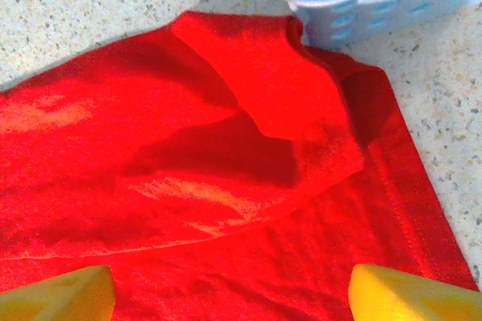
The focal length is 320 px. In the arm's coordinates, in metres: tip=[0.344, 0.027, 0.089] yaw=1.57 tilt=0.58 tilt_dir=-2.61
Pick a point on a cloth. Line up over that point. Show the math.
Cloth: pixel (213, 158)
Spot straight below the gripper: (275, 235)
Error right in the picture ~ -0.028 m
Error up in the picture ~ 0.041 m
Picture right, in the arm's axes = (cos(yaw), sin(yaw)) = (cos(1.57), sin(1.57)) = (0.001, 1.000)
Picture up, in the arm's axes = (-sin(yaw), cos(yaw)) = (-1.000, 0.001)
Move = error right * picture right + error up * picture up = -0.028 * (0.001, 1.000) + 0.041 * (-1.000, 0.001) = (-0.041, -0.028) m
New position = tip + move = (0.344, 0.027) + (-0.041, -0.028) = (0.303, -0.001) m
Length of the move = sqrt((-0.041)**2 + (-0.028)**2) = 0.050 m
Lined up already (within 0.02 m)? 0.050 >= 0.02, so no
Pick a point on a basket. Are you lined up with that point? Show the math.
Basket: pixel (350, 17)
Spot straight below the gripper: (275, 235)
Error right in the picture ~ 0.037 m
Error up in the picture ~ 0.092 m
Picture right, in the arm's axes = (cos(yaw), sin(yaw)) = (cos(1.57), sin(1.57)) = (0.001, 1.000)
Picture up, in the arm's axes = (-sin(yaw), cos(yaw)) = (-1.000, 0.001)
Move = error right * picture right + error up * picture up = 0.037 * (0.001, 1.000) + 0.092 * (-1.000, 0.001) = (-0.092, 0.037) m
New position = tip + move = (0.344, 0.027) + (-0.092, 0.037) = (0.252, 0.064) m
Length of the move = sqrt((-0.092)**2 + 0.037**2) = 0.099 m
Lined up (within 0.02 m)? 0.099 >= 0.02, so no
